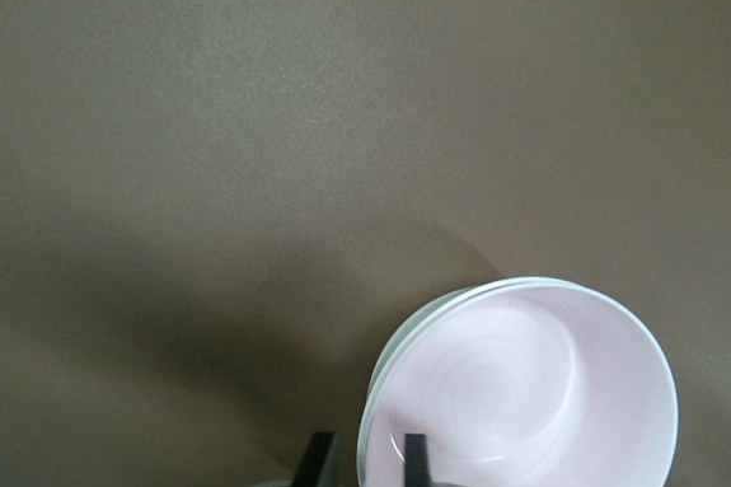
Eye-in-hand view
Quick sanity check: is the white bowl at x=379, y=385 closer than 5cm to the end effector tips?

Yes.

